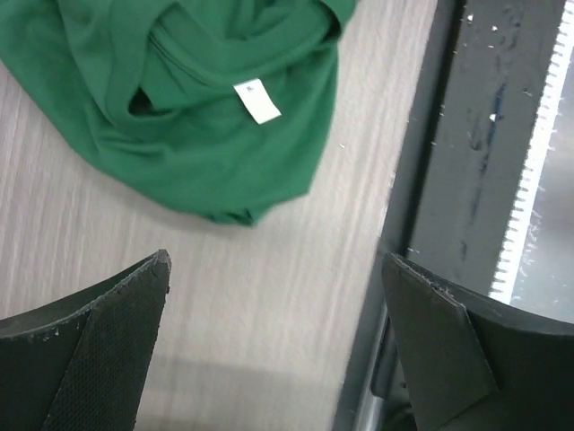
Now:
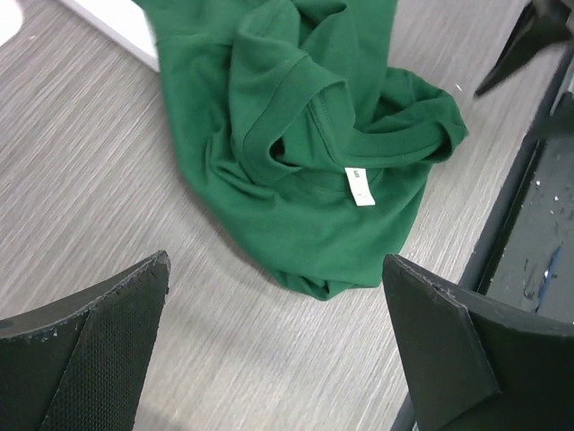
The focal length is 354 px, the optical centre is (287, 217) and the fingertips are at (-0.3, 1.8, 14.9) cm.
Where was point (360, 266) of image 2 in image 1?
[279, 182]
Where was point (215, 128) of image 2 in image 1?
[86, 96]
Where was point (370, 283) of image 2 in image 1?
[295, 193]
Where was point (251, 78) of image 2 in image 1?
[82, 34]
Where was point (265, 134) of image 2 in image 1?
[121, 92]
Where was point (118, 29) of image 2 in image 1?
out of view
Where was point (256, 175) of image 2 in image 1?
[138, 134]
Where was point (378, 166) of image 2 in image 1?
[272, 70]
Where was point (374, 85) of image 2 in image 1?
out of view
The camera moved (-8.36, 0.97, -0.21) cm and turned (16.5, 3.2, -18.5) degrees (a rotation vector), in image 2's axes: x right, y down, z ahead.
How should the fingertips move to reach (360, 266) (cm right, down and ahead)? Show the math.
In image 1: (279, 182)
Lens distortion: small
With the camera's turn undone = (279, 182) rotated by (-16.5, -3.2, 18.5) degrees = (254, 279)
Disparity in x = 254 - 360 = -106 px
Pixels from centre = 254 - 287 = -33 px
Depth = (focal length * move right - pixels from centre * move ahead) / disparity = (354 * (-8.36) - (-33) * (-0.21)) / (-106) = (-2959.44 - 6.93) / (-106) = -2966.37 / (-106) = 28.0 cm
Right of the camera = (x - centre x) * depth / focal length = (360 - 287) * 28.0 / 354 = 5.8 cm
Down from the camera = (y - centre y) * depth / focal length = (266 - 217) * 28.0 / 354 = 3.9 cm
Offset = (right, down, depth) - fingertips = (5.8, 3.9, 28.0) - (-0.3, 1.8, 14.9) = (6.1, 2.1, 13.1) cm
Is that point where the fingertips would close? no
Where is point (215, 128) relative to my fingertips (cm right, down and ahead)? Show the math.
In image 1: (86, 96)
Lens distortion: small
With the camera's turn undone = (86, 96) rotated by (-16.5, -3.2, 18.5) degrees = (107, 142)
Disparity in x = 107 - 215 = -108 px
Pixels from centre = 107 - 287 = -180 px
Depth = (focal length * move right - pixels from centre * move ahead) / disparity = (354 * (-8.36) - (-180) * (-0.21)) / (-108) = (-2959.44 - 37.8) / (-108) = -2997.24 / (-108) = 27.8 cm
Right of the camera = (x - centre x) * depth / focal length = (215 - 287) * 27.8 / 354 = -5.7 cm
Down from the camera = (y - centre y) * depth / focal length = (128 - 217) * 27.8 / 354 = -7.0 cm
Offset = (right, down, depth) - fingertips = (-5.7, -7.0, 27.8) - (-0.3, 1.8, 14.9) = (-5.4, -8.8, 12.9) cm
Is that point where the fingertips would close? no
